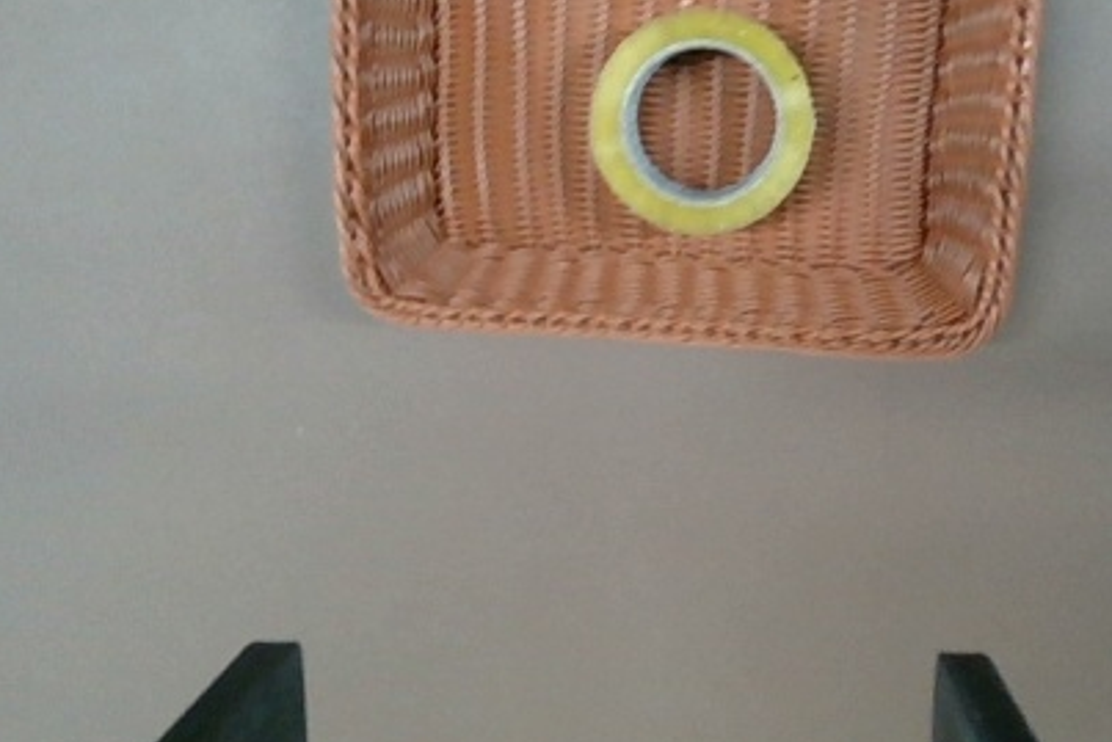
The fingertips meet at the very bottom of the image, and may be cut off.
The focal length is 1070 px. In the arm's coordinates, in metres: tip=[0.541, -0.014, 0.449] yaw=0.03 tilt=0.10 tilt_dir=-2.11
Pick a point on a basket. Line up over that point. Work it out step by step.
Basket: at (682, 315)
Going straight down, the gripper lands at: (712, 288)
Gap right in the image ≈ -0.015 m
Gap up in the image ≈ -0.011 m
Image right, in the arm's axes = (cos(yaw), sin(yaw)) = (cos(0.03), sin(0.03)) = (1.000, 0.030)
Image up, in the arm's axes = (-sin(yaw), cos(yaw)) = (-0.030, 1.000)
Move = gap right × image right + gap up × image up = -0.015 × (1.000, 0.030) + (-0.011) × (-0.030, 1.000) = (-0.015, -0.011) m
Target = tip + move = (0.541, -0.014) + (-0.015, -0.011) = (0.526, -0.025) m
Length of the move = √((-0.015)² + (-0.011)²) = 0.019 m
Lined up before moving (within 0.02 m)? 0.019 < 0.02, so yes
